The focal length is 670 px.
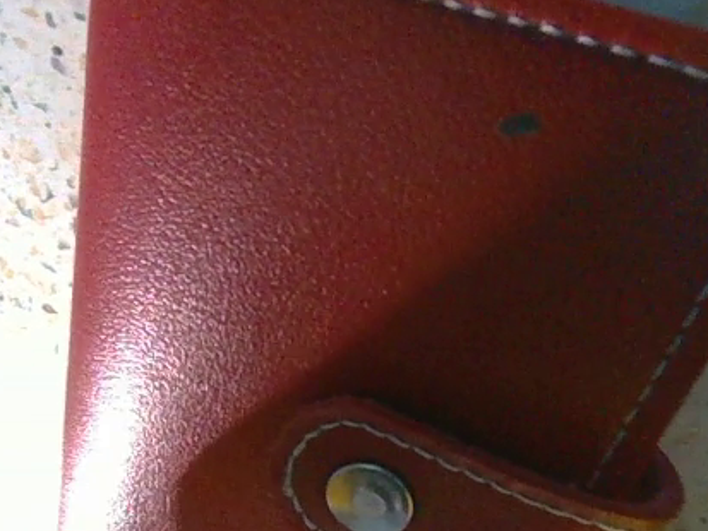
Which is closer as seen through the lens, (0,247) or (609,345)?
(609,345)

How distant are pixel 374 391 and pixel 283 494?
0.016m

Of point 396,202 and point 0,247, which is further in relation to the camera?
point 0,247

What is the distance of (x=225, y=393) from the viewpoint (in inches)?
3.09

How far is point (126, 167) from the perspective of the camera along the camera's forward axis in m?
0.074

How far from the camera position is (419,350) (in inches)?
2.70

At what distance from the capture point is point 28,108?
10.4 centimetres

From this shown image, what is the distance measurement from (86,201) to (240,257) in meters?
0.022

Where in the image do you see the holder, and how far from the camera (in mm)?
(384, 209), 66 mm

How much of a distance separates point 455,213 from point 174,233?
3.1 cm

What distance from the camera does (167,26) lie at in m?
0.067

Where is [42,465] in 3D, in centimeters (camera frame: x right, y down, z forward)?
(-6.3, 4.0, 13.0)

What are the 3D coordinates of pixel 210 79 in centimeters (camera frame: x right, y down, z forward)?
(-1.4, -1.8, 6.8)

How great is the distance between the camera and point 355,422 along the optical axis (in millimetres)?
69

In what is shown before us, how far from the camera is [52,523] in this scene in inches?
5.32

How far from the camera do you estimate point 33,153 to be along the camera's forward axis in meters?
0.106
